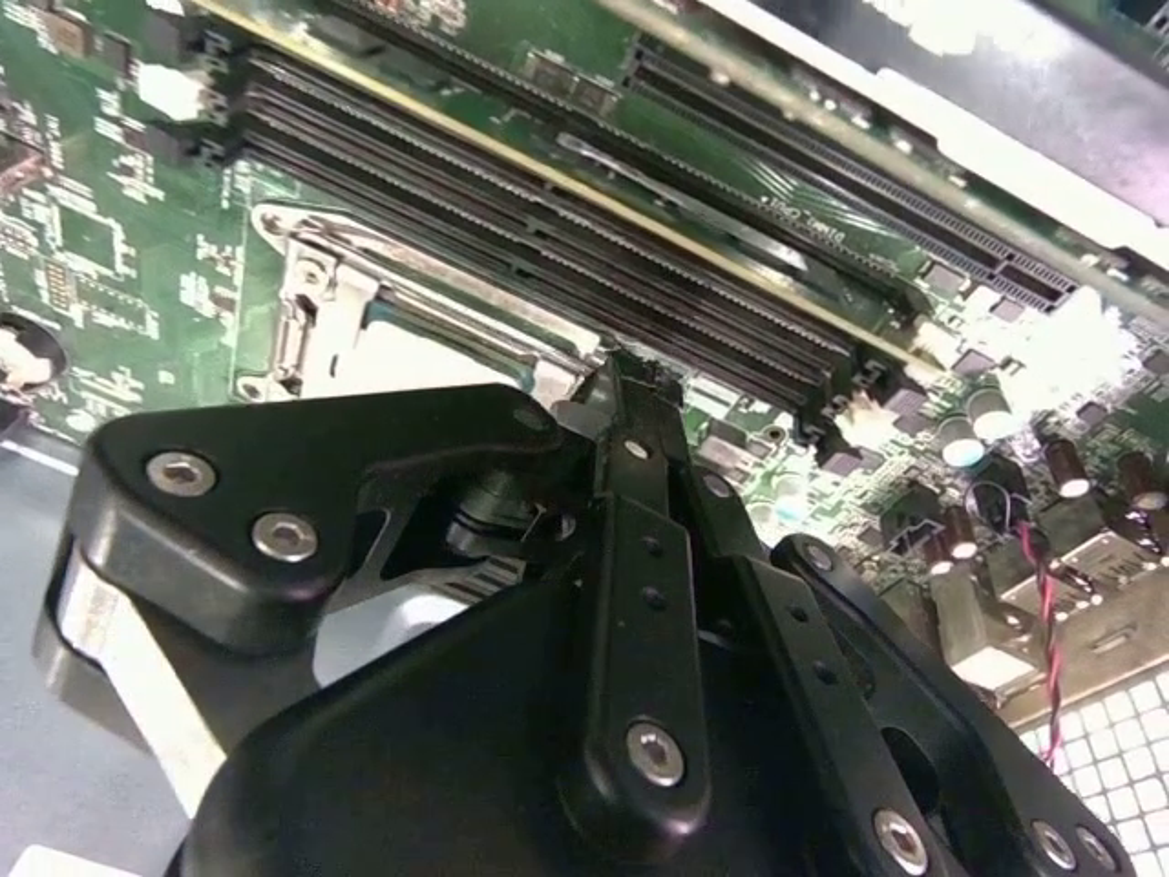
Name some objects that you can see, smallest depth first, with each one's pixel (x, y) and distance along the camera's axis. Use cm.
1. green motherboard: [145, 141], 13.4 cm
2. white grid panel: [1115, 753], 15.3 cm
3. red and black wire: [1031, 547], 15.5 cm

